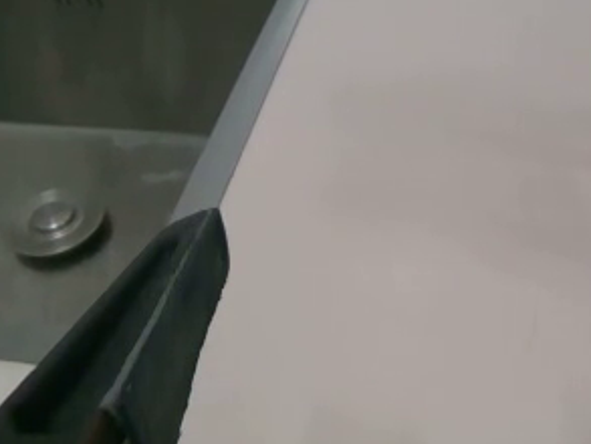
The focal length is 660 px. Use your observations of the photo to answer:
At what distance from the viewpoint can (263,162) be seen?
41.7 centimetres

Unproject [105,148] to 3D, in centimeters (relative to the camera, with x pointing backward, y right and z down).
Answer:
(-72.4, -18.7, -7.3)

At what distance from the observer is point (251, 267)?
36.2 cm

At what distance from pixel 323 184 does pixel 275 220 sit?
0.126 feet

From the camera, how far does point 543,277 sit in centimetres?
33.3

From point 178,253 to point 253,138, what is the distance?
0.324 metres

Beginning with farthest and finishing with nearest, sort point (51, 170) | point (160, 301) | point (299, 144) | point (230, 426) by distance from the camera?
1. point (51, 170)
2. point (299, 144)
3. point (230, 426)
4. point (160, 301)

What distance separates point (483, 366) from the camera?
0.302 m

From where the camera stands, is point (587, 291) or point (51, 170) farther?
point (51, 170)

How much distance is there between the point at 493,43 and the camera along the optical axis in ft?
1.591

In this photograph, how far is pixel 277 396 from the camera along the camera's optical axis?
1.011ft

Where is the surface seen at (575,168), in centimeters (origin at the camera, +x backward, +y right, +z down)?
(-38.4, 17.2, -3.4)

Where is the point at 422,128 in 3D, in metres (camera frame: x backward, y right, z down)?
(-0.425, 0.083, -0.061)

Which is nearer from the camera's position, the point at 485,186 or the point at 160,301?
the point at 160,301

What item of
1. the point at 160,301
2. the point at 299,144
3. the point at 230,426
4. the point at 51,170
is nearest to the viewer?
the point at 160,301

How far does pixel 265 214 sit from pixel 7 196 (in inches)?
16.20

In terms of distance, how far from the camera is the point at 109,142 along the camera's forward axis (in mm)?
728

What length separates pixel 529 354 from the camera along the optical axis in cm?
30.4

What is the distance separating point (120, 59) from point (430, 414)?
51.2 centimetres

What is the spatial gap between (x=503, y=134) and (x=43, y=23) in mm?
469

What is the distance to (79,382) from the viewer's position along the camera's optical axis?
0.302ft

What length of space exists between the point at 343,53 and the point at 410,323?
24.2cm
